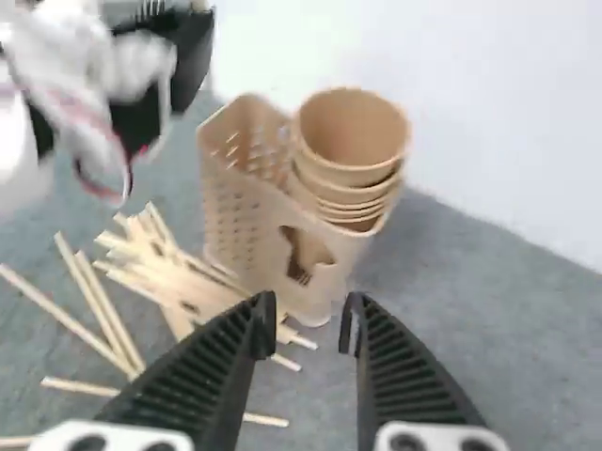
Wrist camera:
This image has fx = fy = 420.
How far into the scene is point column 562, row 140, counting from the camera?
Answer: roughly 418mm
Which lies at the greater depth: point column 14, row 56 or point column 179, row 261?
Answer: point column 179, row 261
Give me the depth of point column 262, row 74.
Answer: roughly 509mm
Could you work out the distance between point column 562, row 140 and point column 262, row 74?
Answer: roughly 332mm
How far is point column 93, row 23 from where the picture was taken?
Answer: roughly 170mm
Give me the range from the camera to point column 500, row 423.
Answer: roughly 377mm
